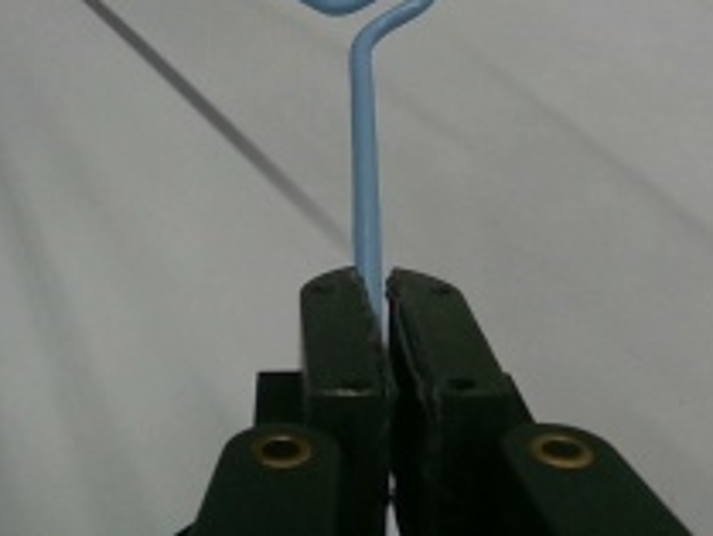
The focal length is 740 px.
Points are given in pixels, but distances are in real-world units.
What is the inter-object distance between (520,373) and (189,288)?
80mm

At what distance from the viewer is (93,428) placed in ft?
0.510

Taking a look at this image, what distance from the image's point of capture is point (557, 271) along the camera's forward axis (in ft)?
0.622

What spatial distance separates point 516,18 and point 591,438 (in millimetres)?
194

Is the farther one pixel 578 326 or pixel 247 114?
pixel 247 114

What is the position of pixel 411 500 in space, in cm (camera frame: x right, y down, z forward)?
(0.6, 2.6, 8.2)

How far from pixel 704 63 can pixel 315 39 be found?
12.0cm

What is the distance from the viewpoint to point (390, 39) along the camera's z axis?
230mm

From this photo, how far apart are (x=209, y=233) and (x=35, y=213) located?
0.045 meters

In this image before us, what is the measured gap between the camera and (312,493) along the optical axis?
6.4cm

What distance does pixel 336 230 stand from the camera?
0.190 meters

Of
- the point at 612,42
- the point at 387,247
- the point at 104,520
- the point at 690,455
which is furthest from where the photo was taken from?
the point at 612,42

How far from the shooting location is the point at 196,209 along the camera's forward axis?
0.189 metres

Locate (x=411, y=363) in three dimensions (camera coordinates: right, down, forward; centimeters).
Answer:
(0.6, 1.1, 8.5)

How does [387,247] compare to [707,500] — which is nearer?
[707,500]

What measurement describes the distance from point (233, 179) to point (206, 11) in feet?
0.219

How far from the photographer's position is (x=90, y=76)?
21.0 cm

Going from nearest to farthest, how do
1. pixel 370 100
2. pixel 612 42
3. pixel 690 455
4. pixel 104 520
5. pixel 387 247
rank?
pixel 104 520 < pixel 690 455 < pixel 387 247 < pixel 370 100 < pixel 612 42

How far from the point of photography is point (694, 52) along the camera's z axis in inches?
9.42

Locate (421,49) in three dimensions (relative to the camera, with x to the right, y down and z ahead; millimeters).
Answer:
(19, -66, 229)

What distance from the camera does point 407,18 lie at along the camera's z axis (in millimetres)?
234

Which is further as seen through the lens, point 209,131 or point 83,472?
point 209,131

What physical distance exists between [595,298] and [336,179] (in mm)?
72
